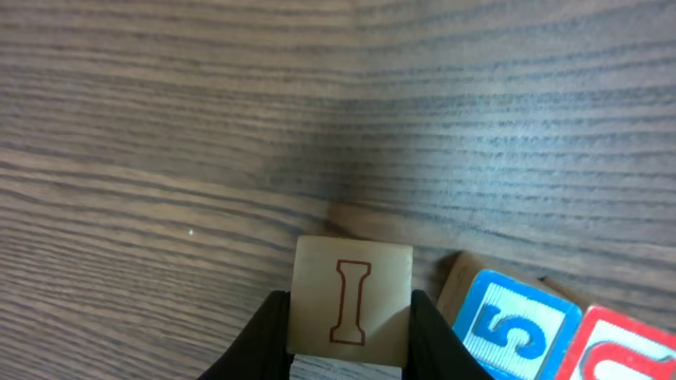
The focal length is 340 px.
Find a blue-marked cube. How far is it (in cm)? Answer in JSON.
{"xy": [514, 326], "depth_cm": 9.7}
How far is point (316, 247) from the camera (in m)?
0.088
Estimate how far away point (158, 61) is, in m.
0.151
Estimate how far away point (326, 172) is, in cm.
13.7
